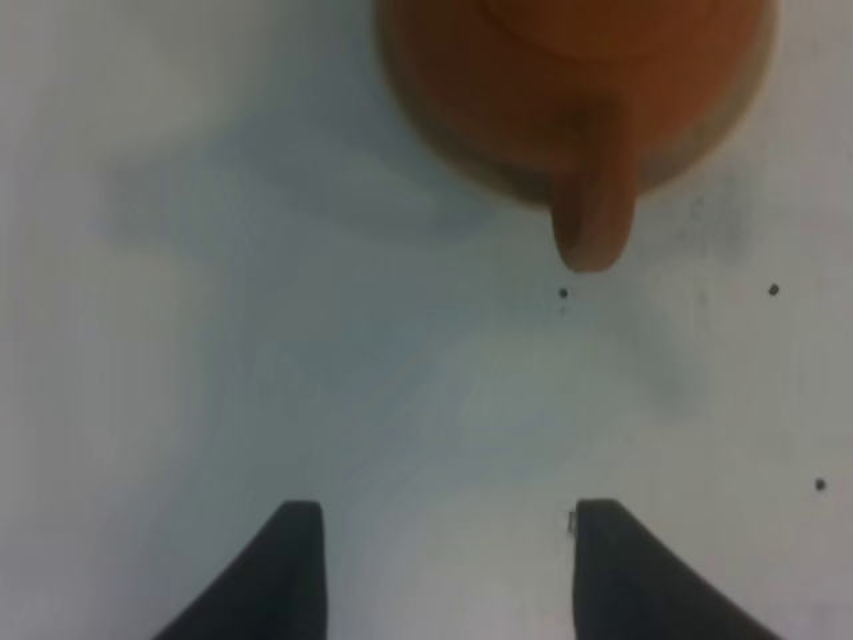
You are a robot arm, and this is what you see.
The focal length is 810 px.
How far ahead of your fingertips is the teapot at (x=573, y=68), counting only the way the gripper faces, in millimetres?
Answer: Around 84mm forward.
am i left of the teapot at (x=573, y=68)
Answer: yes
